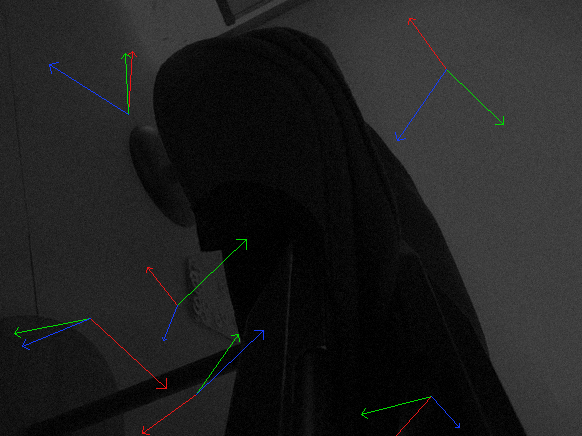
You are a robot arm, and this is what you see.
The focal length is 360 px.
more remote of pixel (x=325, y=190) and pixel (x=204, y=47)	pixel (x=204, y=47)
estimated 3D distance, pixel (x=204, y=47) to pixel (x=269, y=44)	1 inch
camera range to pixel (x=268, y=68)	3 inches
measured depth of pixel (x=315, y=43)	3 inches
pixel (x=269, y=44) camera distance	3 inches
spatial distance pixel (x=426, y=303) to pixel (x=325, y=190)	1 inch
